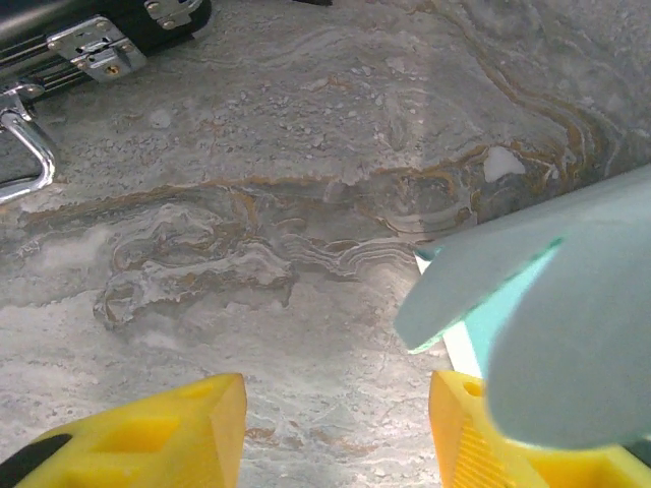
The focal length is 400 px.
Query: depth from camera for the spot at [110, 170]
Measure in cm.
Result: 20.7cm
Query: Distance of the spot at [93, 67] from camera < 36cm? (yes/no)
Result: yes
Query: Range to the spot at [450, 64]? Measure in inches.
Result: 8.2in
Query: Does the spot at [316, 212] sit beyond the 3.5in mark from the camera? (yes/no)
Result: yes
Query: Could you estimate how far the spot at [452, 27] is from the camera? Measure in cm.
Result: 20.8cm
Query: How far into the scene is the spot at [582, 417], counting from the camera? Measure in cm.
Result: 6.7cm
